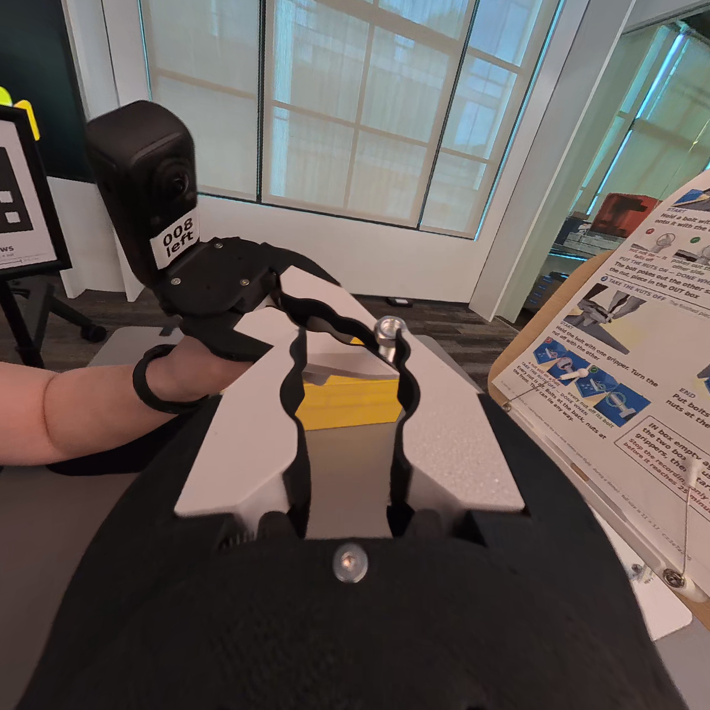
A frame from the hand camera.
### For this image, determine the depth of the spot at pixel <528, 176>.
About 288 cm.

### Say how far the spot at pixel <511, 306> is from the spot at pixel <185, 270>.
Just about 380 cm.

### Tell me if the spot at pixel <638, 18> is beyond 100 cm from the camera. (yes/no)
yes

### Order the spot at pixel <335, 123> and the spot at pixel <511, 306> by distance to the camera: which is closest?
Looks like the spot at pixel <335, 123>.

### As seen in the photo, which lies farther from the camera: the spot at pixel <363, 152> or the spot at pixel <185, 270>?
The spot at pixel <363, 152>, it's more distant.

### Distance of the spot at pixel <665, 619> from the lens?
33 cm or so.

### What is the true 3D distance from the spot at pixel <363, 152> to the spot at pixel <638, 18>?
Just about 215 cm.

